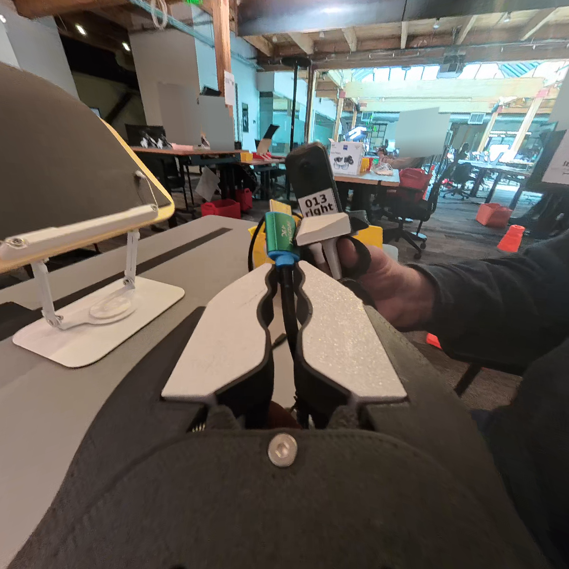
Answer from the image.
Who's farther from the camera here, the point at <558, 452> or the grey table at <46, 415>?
the grey table at <46, 415>
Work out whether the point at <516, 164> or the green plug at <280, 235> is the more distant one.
the point at <516, 164>
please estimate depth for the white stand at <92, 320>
40.8 cm
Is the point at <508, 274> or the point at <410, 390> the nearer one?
the point at <410, 390>
